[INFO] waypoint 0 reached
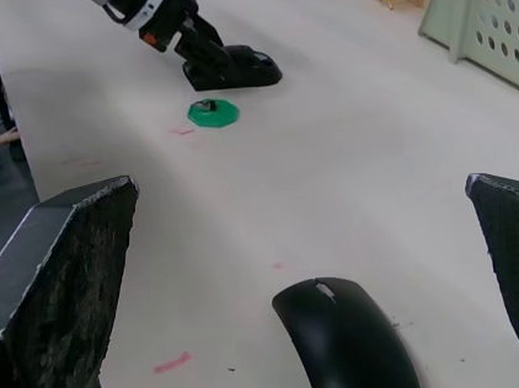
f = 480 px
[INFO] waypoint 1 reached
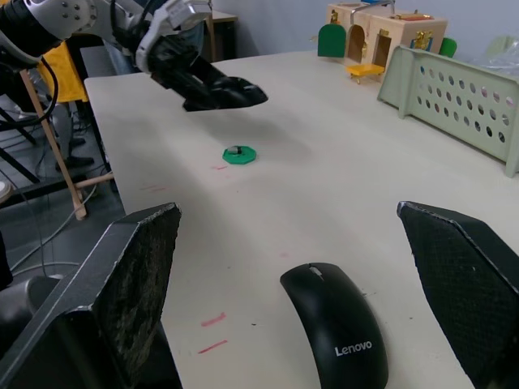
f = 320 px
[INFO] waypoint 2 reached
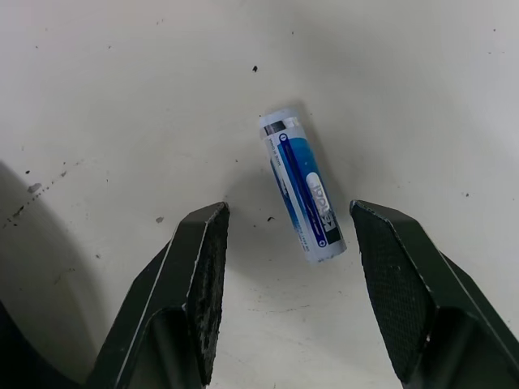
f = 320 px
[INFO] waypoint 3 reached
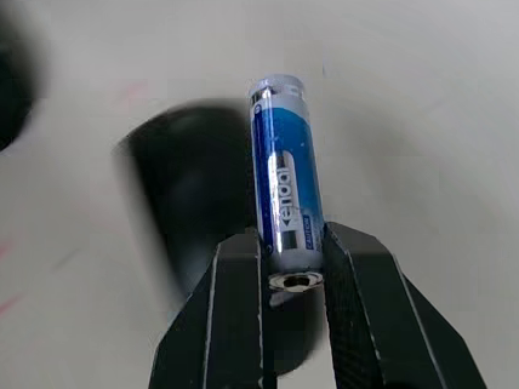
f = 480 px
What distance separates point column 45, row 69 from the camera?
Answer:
209 mm
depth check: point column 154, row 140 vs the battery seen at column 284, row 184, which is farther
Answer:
Point column 154, row 140
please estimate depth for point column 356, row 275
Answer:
72 mm
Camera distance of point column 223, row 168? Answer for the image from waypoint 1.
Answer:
423 mm
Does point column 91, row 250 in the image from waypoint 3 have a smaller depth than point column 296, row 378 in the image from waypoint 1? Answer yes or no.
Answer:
Yes
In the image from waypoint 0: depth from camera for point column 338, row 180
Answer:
380 mm
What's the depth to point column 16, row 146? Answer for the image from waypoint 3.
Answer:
197 mm
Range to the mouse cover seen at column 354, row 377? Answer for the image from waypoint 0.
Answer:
231 mm
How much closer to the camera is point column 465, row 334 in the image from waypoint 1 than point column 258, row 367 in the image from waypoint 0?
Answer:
188 mm
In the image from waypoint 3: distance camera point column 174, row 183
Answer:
173 mm
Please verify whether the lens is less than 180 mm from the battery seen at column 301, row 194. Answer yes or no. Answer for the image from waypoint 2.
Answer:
Yes
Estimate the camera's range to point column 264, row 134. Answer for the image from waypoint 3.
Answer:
112 mm
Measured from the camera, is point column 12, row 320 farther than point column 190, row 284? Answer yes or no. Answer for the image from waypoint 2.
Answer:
Yes
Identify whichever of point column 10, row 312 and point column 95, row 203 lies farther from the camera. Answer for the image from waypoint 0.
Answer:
Point column 95, row 203
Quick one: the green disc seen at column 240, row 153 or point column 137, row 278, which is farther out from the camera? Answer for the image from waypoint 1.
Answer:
The green disc seen at column 240, row 153
